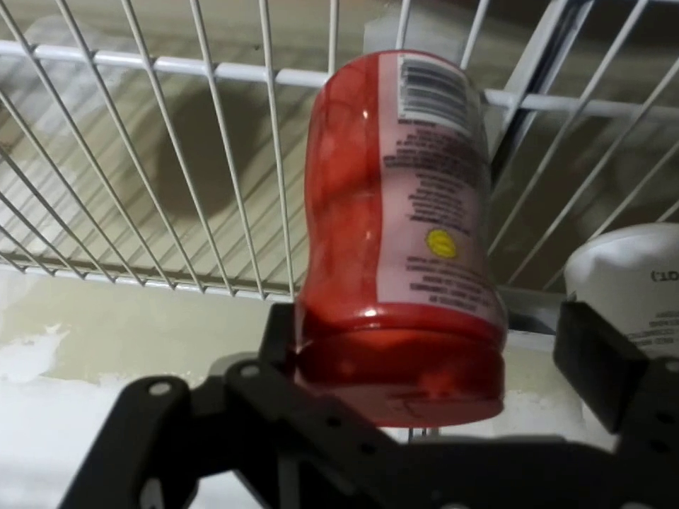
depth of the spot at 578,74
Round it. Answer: 20 centimeters
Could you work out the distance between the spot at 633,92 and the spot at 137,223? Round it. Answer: 29 centimeters
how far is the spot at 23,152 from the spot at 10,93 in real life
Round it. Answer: 5 centimeters
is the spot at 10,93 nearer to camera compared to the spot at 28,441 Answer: Yes
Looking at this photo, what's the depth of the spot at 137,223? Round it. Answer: 34 centimeters
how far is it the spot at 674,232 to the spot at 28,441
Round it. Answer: 46 centimeters
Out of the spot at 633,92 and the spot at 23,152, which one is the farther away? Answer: The spot at 23,152
